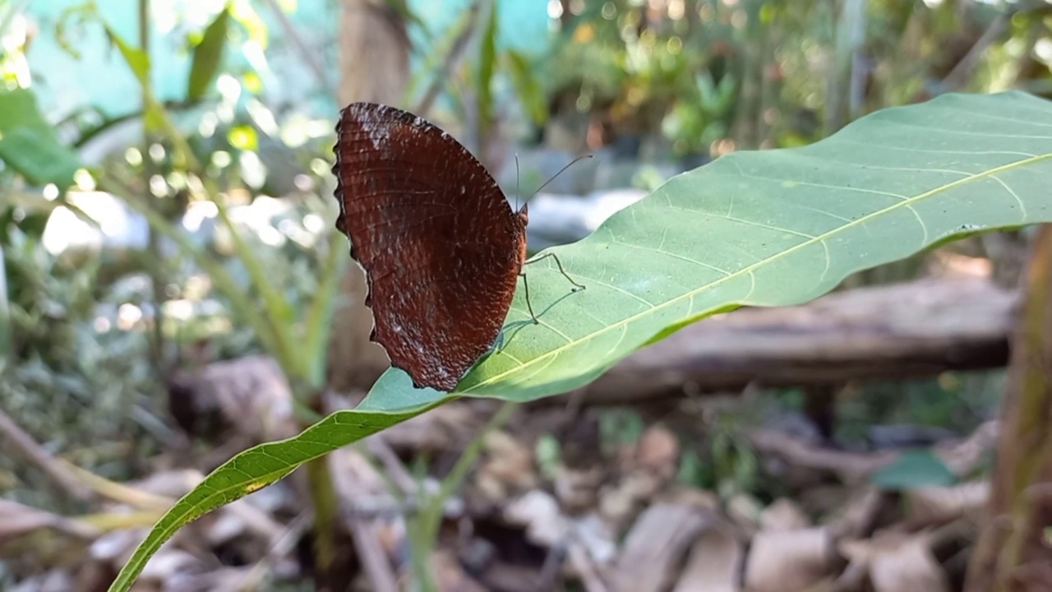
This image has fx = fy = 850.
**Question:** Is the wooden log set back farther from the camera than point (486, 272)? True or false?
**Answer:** true

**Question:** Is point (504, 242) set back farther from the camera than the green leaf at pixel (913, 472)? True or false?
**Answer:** false

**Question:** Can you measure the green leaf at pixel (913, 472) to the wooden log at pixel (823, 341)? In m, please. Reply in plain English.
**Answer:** Approximately 0.173 metres.

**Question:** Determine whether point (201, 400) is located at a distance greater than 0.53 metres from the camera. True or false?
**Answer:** true

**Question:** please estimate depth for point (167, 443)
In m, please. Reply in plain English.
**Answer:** Roughly 0.701 metres.

